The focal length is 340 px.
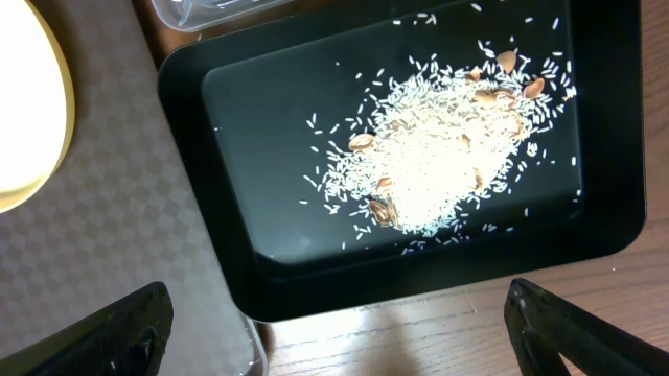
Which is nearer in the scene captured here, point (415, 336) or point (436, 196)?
point (436, 196)

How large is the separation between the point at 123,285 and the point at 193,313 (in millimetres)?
62

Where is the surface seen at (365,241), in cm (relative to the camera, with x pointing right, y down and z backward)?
(2.6, 4.3, -26.1)

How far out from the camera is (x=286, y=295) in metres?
0.259

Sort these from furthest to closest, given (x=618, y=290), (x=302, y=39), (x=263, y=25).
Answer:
(x=618, y=290) → (x=302, y=39) → (x=263, y=25)

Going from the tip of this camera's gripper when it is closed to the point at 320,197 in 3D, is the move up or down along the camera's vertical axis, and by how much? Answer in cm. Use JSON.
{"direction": "up", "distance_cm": 2.6}

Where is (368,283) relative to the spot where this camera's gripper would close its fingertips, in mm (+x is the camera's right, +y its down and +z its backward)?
(27, 36, -154)

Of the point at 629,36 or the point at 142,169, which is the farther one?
the point at 142,169

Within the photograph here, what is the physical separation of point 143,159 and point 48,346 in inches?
8.47

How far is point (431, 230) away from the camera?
256 mm

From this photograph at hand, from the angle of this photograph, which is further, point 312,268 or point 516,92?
point 312,268

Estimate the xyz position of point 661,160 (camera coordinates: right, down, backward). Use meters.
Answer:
(0.236, -0.019, -0.241)

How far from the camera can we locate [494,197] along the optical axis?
24.8 cm

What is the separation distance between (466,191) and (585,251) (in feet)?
0.278

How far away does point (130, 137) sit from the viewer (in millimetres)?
247

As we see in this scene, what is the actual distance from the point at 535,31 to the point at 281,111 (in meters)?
0.176

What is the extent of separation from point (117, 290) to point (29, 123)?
0.143 m

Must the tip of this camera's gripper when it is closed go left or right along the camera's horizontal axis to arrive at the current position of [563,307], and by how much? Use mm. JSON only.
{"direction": "right", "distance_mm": 52}

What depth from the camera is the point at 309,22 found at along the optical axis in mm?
206

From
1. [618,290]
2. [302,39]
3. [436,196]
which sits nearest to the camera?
[302,39]

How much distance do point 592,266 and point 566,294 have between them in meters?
0.029

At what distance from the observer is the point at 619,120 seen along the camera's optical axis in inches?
8.17

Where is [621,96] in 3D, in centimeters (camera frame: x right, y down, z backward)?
(17.5, -5.4, -20.3)

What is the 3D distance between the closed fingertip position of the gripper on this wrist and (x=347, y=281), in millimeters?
166

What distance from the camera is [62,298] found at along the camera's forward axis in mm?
283

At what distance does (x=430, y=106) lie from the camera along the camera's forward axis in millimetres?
228

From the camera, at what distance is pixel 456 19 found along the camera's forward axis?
21.9 centimetres
